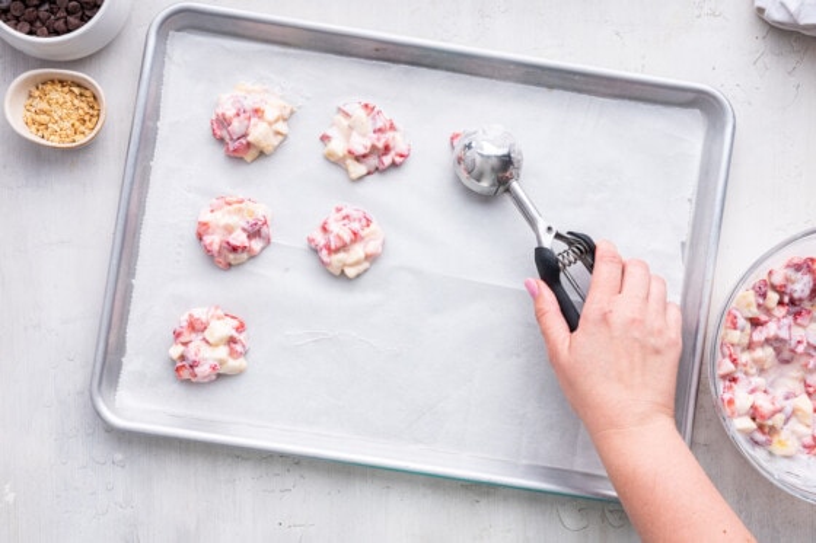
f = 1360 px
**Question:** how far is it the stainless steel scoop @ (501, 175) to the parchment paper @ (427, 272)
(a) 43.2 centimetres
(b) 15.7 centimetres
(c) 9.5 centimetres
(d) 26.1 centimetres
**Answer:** c

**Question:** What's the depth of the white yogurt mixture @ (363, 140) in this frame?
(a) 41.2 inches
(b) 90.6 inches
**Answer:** a

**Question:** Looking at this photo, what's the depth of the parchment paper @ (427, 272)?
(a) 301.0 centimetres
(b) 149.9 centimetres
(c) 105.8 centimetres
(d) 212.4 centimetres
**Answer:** c

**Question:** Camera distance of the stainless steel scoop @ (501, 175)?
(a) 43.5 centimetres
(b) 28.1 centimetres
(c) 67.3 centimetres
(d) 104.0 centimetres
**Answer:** d

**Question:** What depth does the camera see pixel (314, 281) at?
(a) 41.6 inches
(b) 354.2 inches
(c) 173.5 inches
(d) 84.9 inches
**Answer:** a

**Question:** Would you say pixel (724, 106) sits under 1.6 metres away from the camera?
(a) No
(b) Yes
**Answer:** b

